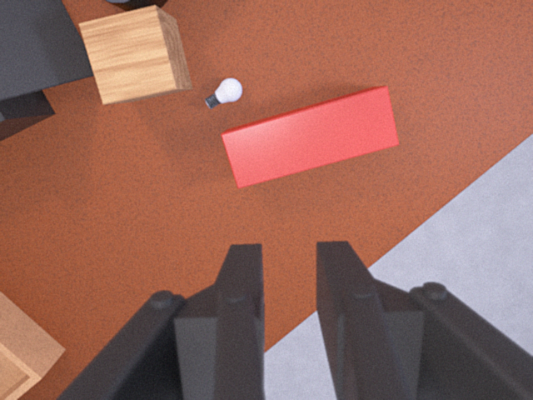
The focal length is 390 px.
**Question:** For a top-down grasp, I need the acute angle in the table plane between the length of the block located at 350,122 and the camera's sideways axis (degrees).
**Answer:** 16

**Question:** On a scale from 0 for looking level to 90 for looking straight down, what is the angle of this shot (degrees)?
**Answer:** 74

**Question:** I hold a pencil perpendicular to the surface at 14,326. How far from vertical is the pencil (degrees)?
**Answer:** 90

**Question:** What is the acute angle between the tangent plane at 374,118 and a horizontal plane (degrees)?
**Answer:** 0

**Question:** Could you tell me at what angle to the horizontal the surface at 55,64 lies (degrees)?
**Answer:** 52

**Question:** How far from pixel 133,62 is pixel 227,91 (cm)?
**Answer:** 8

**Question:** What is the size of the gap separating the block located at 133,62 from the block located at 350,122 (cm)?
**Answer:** 5

